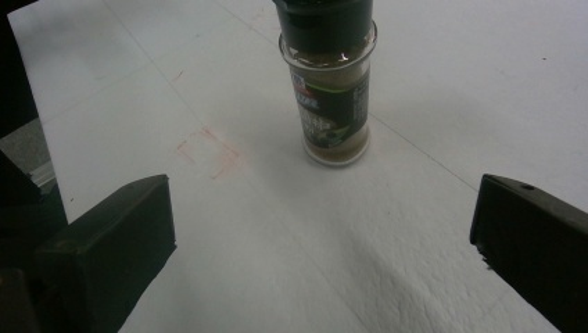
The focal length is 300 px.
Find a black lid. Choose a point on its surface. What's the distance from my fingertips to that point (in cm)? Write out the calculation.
Where the fingertips would meet: pixel (317, 189), depth ≈ 11.2 cm
Black lid: pixel (325, 24), depth ≈ 10.7 cm
Forward = object depth − fingertip depth = 10.7 − 11.2 = -0.5 cm
Right of the fingertips ≈ 0.3 cm
Down from the fingertips ≈ -5.9 cm
Straight-line distance = √(forward² + right² + down²) = √((-0.5)² + 0.3² + (-5.9)²) = 5.9 cm
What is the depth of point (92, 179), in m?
0.211
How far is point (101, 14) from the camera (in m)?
0.341
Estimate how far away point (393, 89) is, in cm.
20.9
